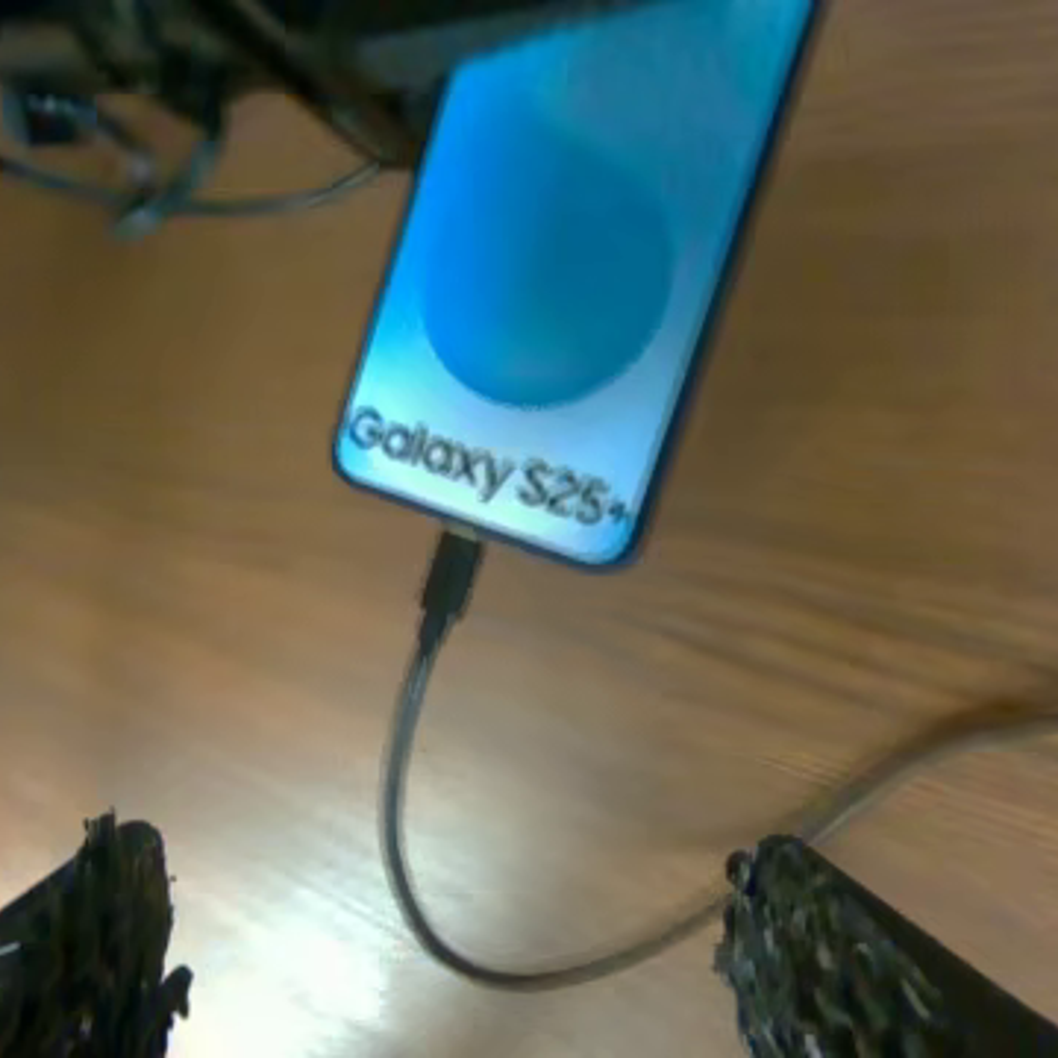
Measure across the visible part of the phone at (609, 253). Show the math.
Real span ≈ 6.9 cm
Edge pixels: (415, 188), (721, 292)
Span in pixels = √((721 − 415)² + (292 − 188)²) = 323 px
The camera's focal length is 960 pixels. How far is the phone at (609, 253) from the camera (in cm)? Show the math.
Depth = focal length × real span / span in pixels = 960 × 6.9 / 323 = 20.5 cm
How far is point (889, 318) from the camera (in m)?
0.283
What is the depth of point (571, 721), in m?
0.338
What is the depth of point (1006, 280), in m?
0.262
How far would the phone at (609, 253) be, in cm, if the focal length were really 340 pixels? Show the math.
Depth = focal length × real span / span in pixels = 340 × 6.9 / 323 = 7.3 cm
